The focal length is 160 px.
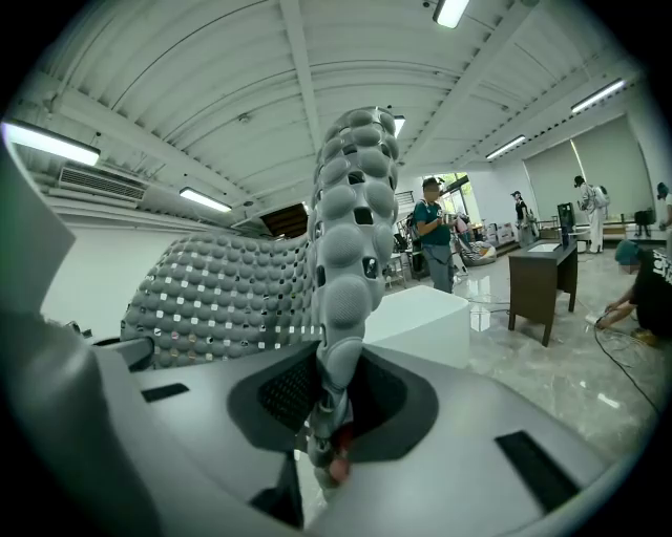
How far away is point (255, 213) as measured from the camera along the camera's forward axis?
3.589 meters

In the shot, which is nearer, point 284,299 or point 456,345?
point 284,299

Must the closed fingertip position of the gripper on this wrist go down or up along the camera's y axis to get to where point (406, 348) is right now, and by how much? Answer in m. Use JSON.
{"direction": "down", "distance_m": 0.492}

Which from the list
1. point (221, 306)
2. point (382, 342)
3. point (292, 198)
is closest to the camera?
point (221, 306)

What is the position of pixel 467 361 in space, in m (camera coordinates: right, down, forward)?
(1.052, 0.784, 0.949)

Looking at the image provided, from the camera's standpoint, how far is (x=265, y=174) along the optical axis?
2.446 meters

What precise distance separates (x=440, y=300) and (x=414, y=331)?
432mm

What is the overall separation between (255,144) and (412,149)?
2.768 m

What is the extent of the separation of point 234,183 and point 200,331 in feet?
10.178

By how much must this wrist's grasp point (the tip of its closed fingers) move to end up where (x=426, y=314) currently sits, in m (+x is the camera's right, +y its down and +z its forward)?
(0.627, 0.292, 0.888)

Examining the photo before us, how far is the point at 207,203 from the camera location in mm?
2028

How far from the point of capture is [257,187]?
9.068 ft

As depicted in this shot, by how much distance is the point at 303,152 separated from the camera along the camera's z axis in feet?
7.182

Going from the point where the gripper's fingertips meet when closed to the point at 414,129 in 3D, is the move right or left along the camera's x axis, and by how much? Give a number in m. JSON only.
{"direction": "right", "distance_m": 1.273}

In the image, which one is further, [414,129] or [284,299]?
[414,129]

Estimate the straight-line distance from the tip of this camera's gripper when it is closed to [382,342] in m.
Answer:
0.947

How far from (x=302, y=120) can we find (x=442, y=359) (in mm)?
2802

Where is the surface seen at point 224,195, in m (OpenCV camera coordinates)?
(-2.167, -1.323, 2.500)

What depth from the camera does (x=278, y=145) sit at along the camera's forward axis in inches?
72.59

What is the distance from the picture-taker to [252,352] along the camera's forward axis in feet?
0.715

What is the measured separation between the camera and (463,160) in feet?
9.981

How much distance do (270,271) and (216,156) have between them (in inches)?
97.31

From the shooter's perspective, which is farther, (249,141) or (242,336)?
(249,141)

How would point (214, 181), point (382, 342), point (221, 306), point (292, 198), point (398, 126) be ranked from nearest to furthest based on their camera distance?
point (221, 306), point (382, 342), point (398, 126), point (214, 181), point (292, 198)

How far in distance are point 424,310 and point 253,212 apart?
4075mm

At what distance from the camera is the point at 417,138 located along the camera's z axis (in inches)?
88.42

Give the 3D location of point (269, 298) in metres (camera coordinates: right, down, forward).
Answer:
(-0.120, 0.059, 0.261)
